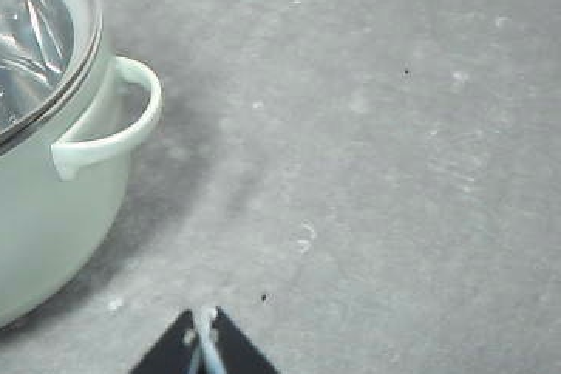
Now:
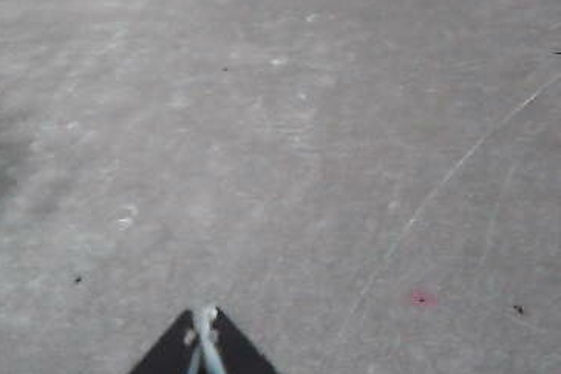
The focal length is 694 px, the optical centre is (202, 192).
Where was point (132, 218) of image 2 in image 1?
[310, 241]
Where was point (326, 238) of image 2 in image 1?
[480, 318]
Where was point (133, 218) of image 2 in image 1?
[311, 242]
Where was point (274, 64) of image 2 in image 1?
[456, 78]
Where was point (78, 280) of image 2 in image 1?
[263, 298]
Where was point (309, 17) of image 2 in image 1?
[499, 20]
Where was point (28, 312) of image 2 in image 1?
hidden
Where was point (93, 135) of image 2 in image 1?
[277, 125]
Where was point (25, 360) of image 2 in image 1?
hidden
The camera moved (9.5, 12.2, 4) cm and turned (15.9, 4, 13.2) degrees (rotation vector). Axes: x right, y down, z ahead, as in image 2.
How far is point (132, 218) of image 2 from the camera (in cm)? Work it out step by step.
Match in image 1: (310, 241)
Lens distortion: small
Corrected for the turn = (310, 241) rotated by (-15.9, -4, -13.2) degrees = (297, 418)
Disparity in y = 418 - 218 = 200 px
Pixels from centre = 418 - 192 = 226 px
Depth = (focal length * move down - pixels from centre * move ahead) / disparity = (694 * 12.2 - 226 * 4) / 200 = (8466.8 - 904) / 200 = 7562.8 / 200 = 37.8 cm
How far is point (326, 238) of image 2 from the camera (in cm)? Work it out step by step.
Match in image 1: (480, 318)
Lens distortion: small
Corrected for the turn = (480, 318) rotated by (-15.9, -4, -13.2) degrees = (490, 457)
Disparity in y = 457 - 238 = 219 px
Pixels from centre = 457 - 192 = 265 px
Depth = (focal length * move down - pixels from centre * move ahead) / disparity = (694 * 12.2 - 265 * 4) / 219 = (8466.8 - 1060) / 219 = 7406.8 / 219 = 33.8 cm
